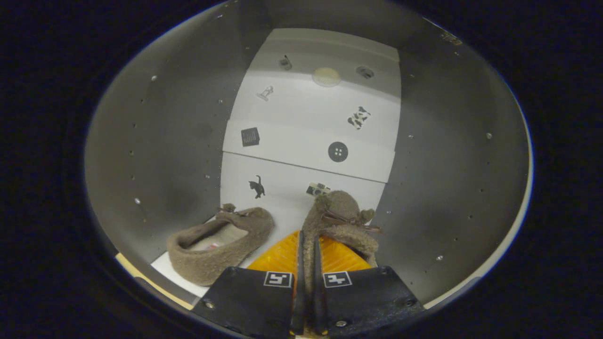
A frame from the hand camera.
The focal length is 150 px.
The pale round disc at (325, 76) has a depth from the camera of 256 millimetres.
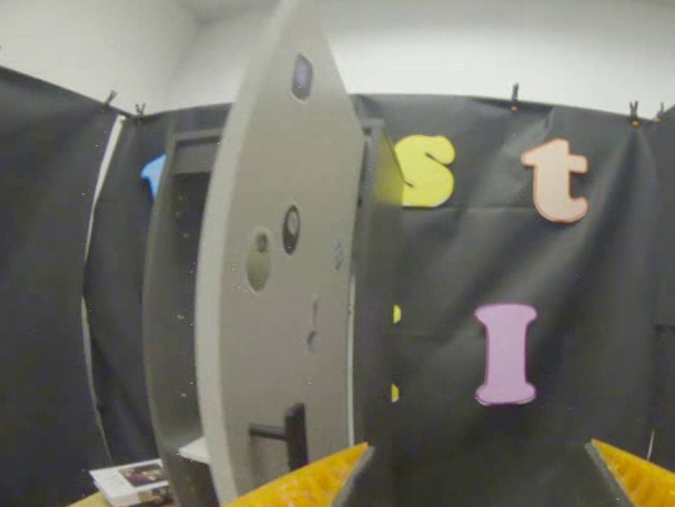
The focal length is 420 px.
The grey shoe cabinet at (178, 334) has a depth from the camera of 730 millimetres.
